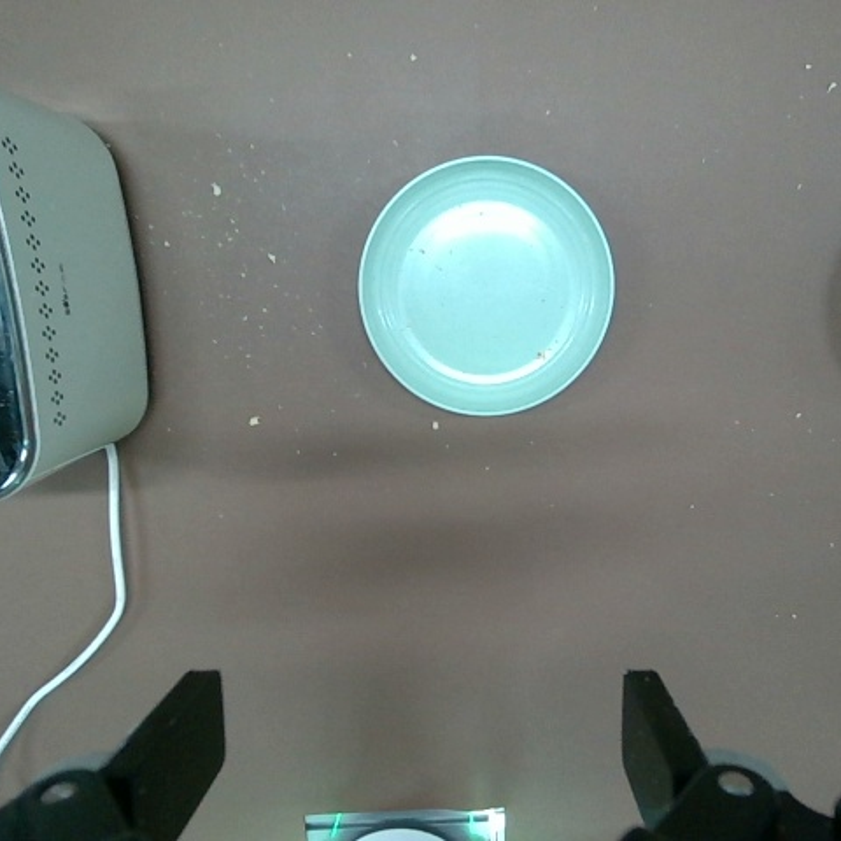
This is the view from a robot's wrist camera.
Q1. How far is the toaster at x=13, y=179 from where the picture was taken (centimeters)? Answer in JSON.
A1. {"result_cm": 37.9}

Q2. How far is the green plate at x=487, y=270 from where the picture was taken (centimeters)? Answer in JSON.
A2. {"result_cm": 54.2}

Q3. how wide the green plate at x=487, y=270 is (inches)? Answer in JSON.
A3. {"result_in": 7.8}

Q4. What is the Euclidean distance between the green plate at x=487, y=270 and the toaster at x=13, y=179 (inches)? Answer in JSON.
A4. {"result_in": 12.5}

